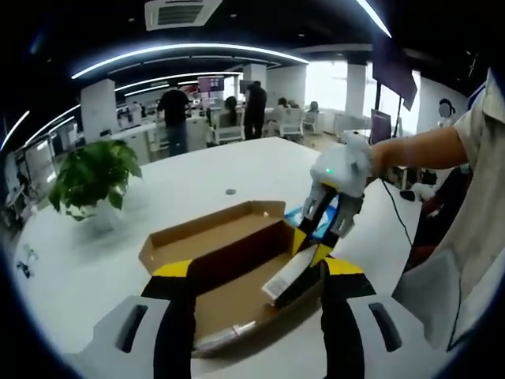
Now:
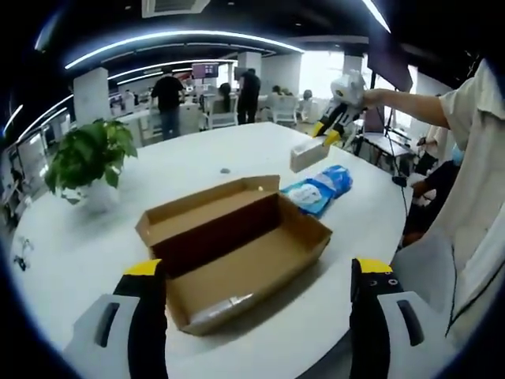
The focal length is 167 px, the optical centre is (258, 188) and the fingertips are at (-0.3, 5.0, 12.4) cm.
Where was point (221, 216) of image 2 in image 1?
[225, 246]
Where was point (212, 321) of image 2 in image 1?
[215, 347]
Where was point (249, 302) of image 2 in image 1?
[251, 330]
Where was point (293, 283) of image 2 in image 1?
[297, 311]
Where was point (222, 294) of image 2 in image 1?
[226, 321]
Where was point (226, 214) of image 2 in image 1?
[230, 244]
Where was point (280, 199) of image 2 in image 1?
[285, 226]
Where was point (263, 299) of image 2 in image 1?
[265, 327]
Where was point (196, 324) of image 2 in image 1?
[200, 349]
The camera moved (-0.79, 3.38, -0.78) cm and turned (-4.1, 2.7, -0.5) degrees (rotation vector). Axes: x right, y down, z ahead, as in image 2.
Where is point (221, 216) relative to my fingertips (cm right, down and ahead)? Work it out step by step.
In image 1: (225, 246)
Lens distortion: too large to triangulate
Depth ≈ 30.1 cm
Right of the camera ≈ -6.9 cm
Down from the camera ≈ 5.3 cm
From the fingertips = (right, down, depth) - fingertips = (-6.9, 5.3, 30.1) - (-0.3, 5.0, 12.4) = (-6.6, 0.3, 17.7) cm
If I closed now, would that point be between the fingertips? no
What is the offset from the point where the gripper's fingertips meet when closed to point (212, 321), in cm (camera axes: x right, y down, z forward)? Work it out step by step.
In image 1: (215, 347)
Lens distortion: too large to triangulate
Depth ≈ 16.5 cm
Right of the camera ≈ -6.2 cm
Down from the camera ≈ 18.0 cm
From the fingertips = (right, down, depth) - fingertips = (-6.2, 18.0, 16.5) - (-0.3, 5.0, 12.4) = (-5.9, 13.0, 4.1) cm
If I closed now, would that point be between the fingertips? no
